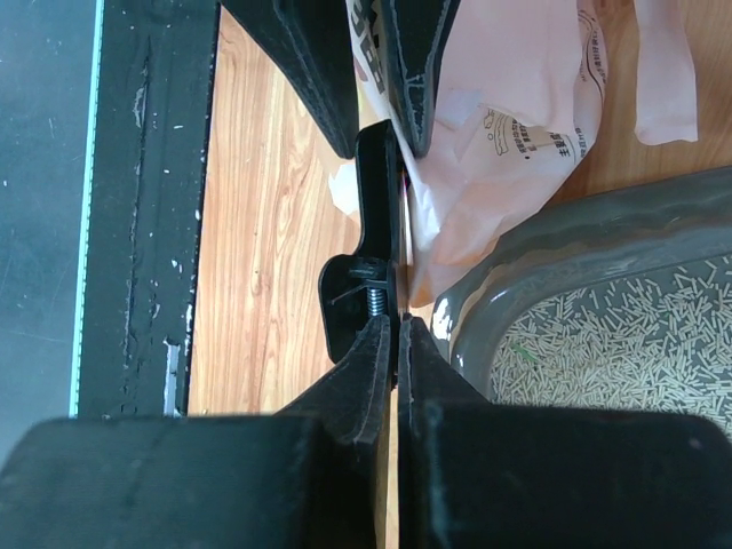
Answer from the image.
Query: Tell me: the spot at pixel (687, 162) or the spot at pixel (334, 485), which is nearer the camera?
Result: The spot at pixel (334, 485)
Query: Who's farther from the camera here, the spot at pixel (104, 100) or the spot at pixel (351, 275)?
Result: The spot at pixel (104, 100)
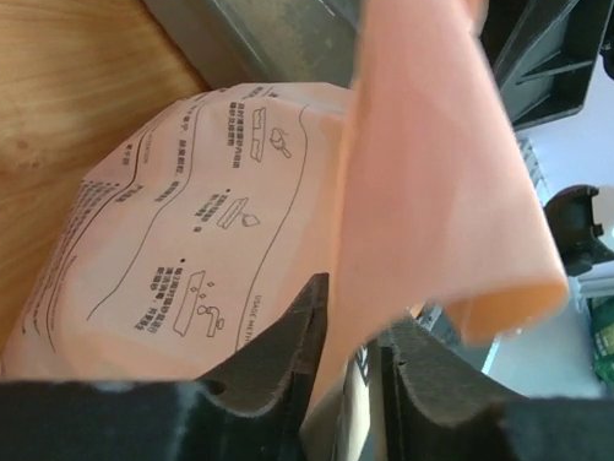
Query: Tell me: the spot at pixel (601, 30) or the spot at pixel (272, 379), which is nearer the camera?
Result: The spot at pixel (272, 379)
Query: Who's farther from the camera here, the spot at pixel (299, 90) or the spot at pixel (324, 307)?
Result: The spot at pixel (299, 90)
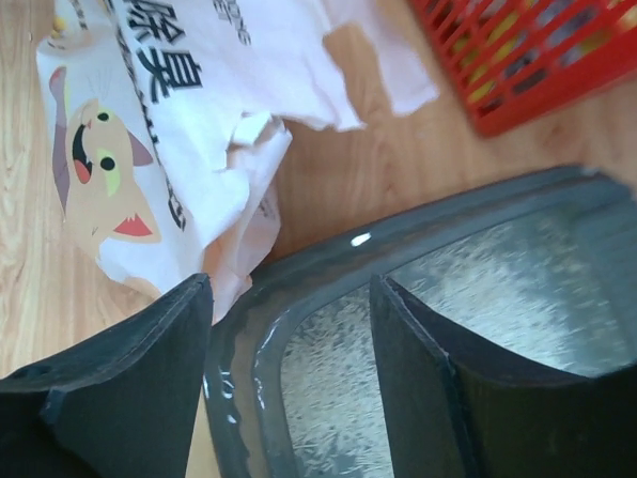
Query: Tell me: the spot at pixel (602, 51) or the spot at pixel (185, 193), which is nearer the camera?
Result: The spot at pixel (185, 193)
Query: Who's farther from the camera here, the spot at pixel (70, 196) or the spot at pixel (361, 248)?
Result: The spot at pixel (361, 248)
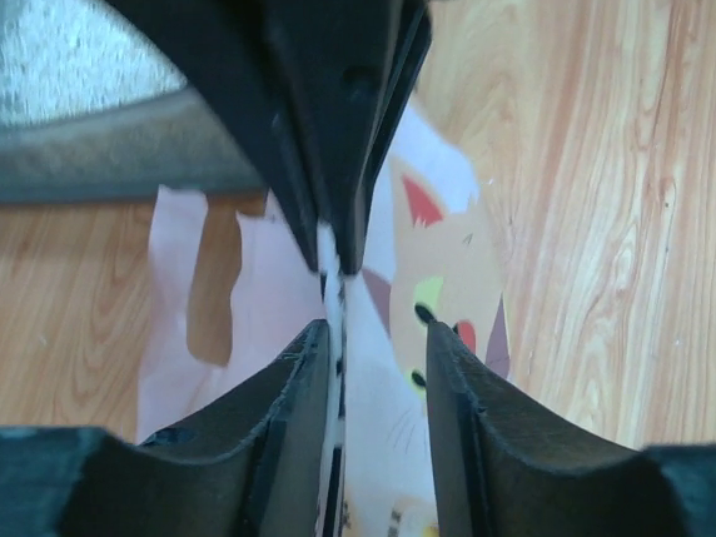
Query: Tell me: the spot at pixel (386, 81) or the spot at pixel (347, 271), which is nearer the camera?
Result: The spot at pixel (386, 81)
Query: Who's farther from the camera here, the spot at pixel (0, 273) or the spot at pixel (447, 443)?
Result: The spot at pixel (0, 273)
